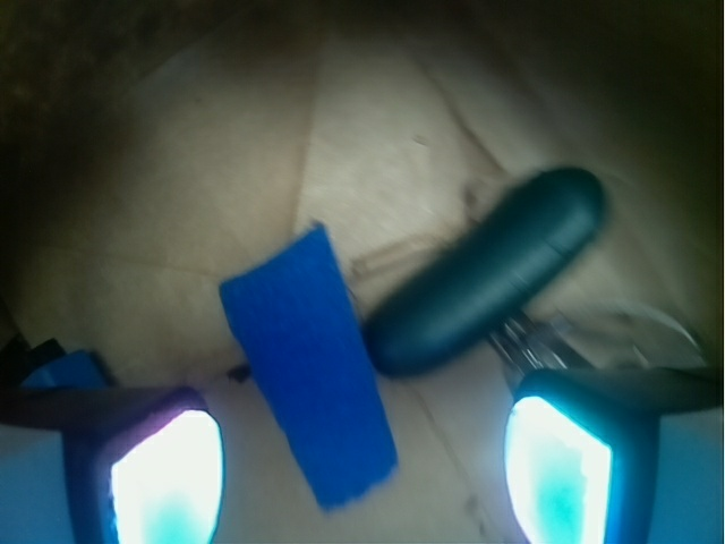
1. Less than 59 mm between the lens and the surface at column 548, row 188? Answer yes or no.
No
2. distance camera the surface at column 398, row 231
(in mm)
Approximately 112 mm.
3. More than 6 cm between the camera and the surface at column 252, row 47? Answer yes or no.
Yes
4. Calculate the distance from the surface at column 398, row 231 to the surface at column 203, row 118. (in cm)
I get 6.8 cm.
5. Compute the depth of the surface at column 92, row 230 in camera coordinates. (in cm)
11.2 cm, roughly.
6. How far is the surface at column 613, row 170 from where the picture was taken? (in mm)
Maybe 107 mm.
